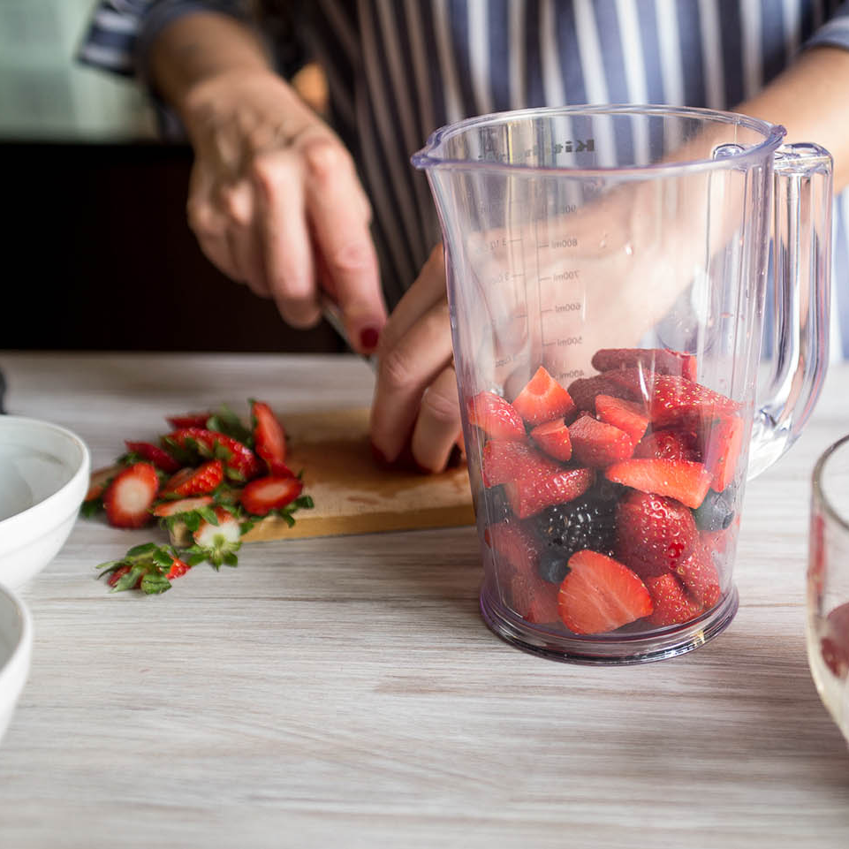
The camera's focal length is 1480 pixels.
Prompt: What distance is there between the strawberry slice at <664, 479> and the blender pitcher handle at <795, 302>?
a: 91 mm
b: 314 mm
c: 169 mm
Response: a: 91 mm

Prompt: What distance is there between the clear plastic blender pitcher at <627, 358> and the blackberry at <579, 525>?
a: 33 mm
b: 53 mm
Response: b: 53 mm

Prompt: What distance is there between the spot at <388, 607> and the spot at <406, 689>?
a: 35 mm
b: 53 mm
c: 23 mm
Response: b: 53 mm

